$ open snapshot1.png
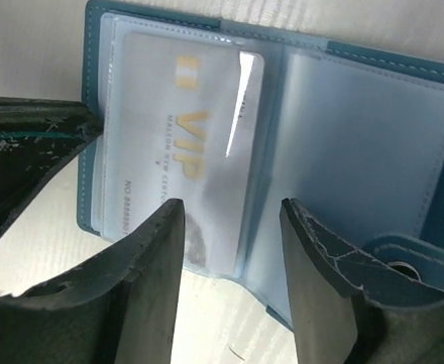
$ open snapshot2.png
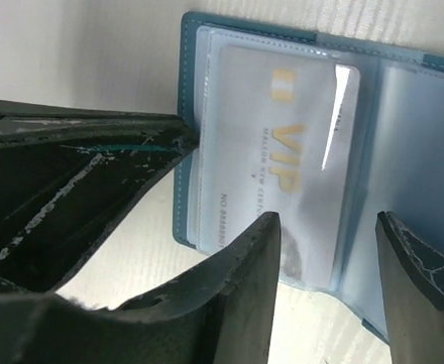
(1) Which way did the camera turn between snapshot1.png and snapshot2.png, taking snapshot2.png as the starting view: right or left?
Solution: right
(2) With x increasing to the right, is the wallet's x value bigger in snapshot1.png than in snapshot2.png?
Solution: no
